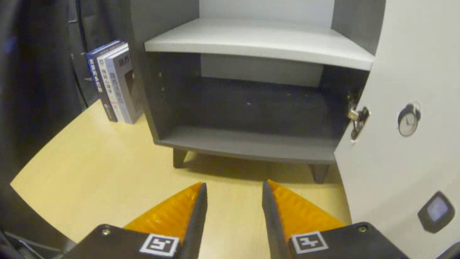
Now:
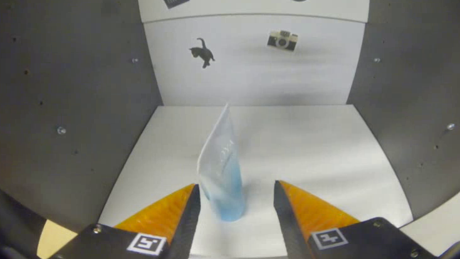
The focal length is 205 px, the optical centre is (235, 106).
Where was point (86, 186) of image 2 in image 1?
[155, 16]
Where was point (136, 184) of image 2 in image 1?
[182, 30]
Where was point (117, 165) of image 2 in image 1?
[171, 24]
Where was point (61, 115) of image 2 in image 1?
out of view
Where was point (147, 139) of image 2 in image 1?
[191, 23]
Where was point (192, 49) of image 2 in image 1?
out of view
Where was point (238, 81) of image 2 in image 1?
[253, 7]
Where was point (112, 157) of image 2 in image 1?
[171, 17]
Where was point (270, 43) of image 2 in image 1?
out of view
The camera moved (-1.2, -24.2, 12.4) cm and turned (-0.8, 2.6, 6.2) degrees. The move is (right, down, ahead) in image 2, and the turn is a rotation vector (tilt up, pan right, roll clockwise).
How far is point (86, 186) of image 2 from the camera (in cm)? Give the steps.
Match in image 1: (155, 16)
Lens distortion: too large to triangulate
Estimated depth: about 14.6 cm
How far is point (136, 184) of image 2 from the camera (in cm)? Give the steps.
Match in image 1: (182, 30)
Lens distortion: too large to triangulate
Estimated depth: about 19.3 cm
